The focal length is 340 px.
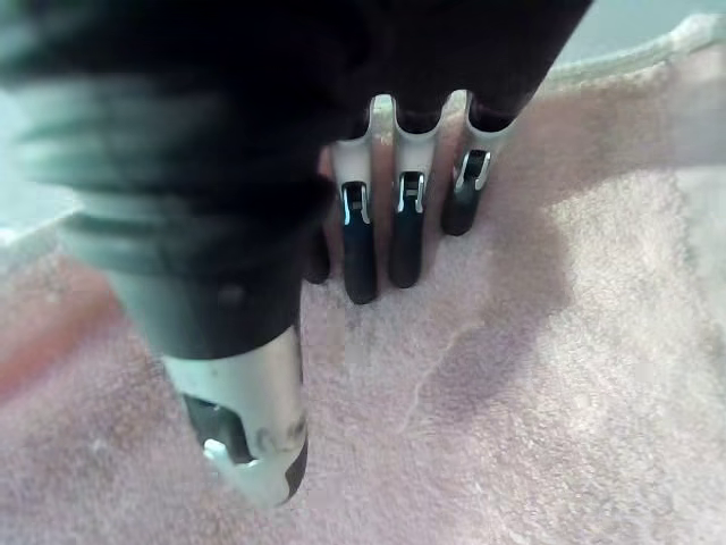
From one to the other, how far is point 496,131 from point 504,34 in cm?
7.4

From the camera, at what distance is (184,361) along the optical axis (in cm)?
6.1

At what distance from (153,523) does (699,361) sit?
267 millimetres

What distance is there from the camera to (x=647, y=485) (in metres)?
0.16

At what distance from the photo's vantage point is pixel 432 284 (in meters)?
0.17

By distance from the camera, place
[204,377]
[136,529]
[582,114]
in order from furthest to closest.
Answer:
[582,114], [136,529], [204,377]

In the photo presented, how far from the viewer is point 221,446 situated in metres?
0.07

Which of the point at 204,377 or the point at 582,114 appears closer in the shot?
the point at 204,377

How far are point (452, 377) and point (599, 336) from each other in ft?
0.25

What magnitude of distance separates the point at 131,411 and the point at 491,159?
0.20m

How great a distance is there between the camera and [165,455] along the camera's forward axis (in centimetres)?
15.3

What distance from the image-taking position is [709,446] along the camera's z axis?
0.526ft

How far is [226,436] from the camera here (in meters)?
0.07

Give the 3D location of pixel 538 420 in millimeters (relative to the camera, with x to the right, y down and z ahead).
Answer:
(86, 63, 160)

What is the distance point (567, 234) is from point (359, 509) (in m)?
0.17

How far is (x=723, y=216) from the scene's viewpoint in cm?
17.6

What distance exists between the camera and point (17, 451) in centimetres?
15.2

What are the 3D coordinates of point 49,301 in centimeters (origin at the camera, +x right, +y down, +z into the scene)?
(-14.4, 0.8, 16.1)

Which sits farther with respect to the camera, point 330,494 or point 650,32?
point 650,32

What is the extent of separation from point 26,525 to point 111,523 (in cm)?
4.0

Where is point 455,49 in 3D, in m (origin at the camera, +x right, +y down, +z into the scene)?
(0.018, -0.042, 0.062)

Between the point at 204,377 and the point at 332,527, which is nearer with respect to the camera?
the point at 204,377

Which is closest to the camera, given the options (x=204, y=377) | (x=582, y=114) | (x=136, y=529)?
(x=204, y=377)
